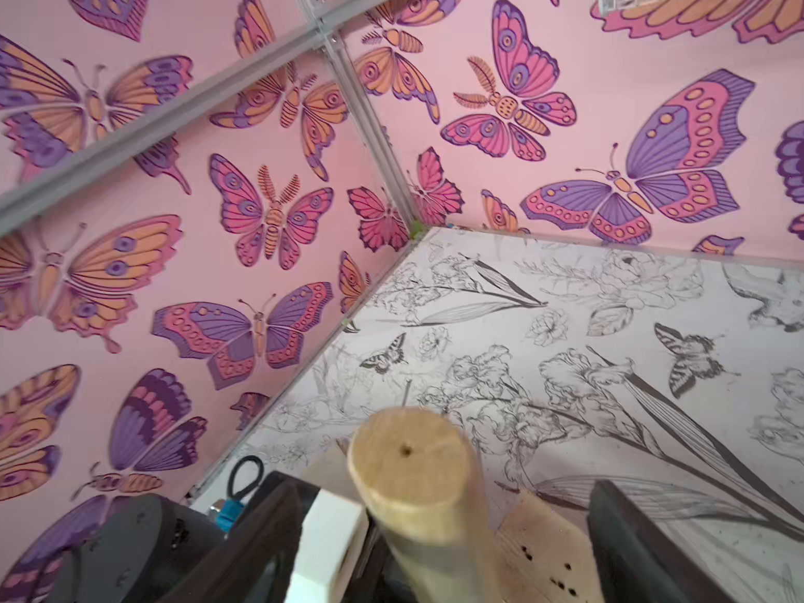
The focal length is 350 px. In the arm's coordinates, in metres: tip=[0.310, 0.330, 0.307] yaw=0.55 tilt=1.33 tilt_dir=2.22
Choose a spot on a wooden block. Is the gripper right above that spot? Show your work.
Wooden block: pixel (546, 567)
Where the gripper would land: (445, 504)
Gap right in the picture ≈ -0.010 m (measured parallel to the ground, though from here the point appears right of the landing spot)
Gap up in the picture ≈ 0.046 m (measured parallel to the ground, though from here the point appears below the landing spot)
Picture right, in the arm's axes = (cos(yaw), sin(yaw)) = (cos(0.55), sin(0.55)) = (0.853, 0.523)
Picture up, in the arm's axes = (-sin(yaw), cos(yaw)) = (-0.523, 0.853)
Move = gap right * picture right + gap up * picture up = -0.010 * (0.853, 0.523) + 0.046 * (-0.523, 0.853) = (-0.033, 0.034) m
Target = tip + move = (0.310, 0.330) + (-0.033, 0.034) = (0.277, 0.364) m
Distance to move = sqrt((-0.033)^2 + 0.034^2) = 0.047 m
Lined up (within 0.02 m)? 0.047 >= 0.02, so no
